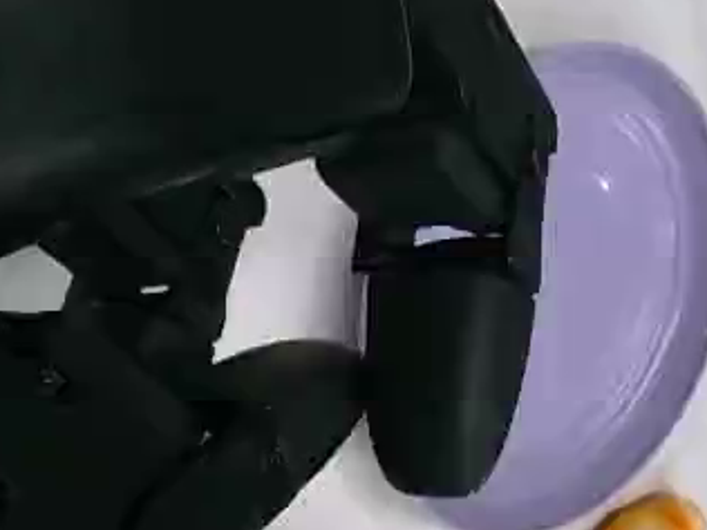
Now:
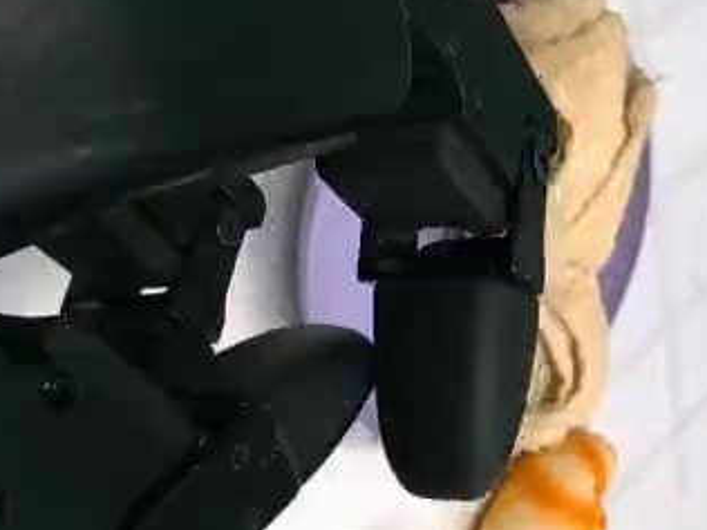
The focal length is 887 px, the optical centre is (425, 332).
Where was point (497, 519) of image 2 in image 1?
out of view
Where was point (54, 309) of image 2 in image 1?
hidden
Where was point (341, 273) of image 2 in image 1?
hidden
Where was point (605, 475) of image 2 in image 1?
out of view
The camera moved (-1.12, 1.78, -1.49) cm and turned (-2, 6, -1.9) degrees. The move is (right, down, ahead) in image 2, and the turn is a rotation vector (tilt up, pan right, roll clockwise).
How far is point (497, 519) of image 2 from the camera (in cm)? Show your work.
Same point in image 1: out of view, so can't triangulate
Depth ≈ 44.0 cm
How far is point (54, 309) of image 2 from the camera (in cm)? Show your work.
Same point in image 1: hidden, so can't triangulate
Depth ≈ 26.9 cm
